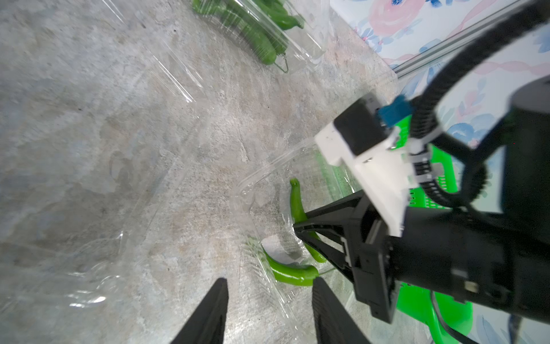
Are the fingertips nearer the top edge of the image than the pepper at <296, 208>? no
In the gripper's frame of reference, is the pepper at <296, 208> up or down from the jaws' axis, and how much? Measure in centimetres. down: 4.9 centimetres
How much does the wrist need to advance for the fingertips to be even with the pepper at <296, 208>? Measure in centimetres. approx. 12.6 centimetres
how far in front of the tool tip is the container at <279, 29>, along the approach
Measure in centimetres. approx. 18.4 centimetres
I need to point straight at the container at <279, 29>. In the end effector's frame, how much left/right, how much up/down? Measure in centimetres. right: 0.9 centimetres, then up: 12.5 centimetres
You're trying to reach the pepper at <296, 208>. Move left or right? right
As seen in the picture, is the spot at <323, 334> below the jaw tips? yes
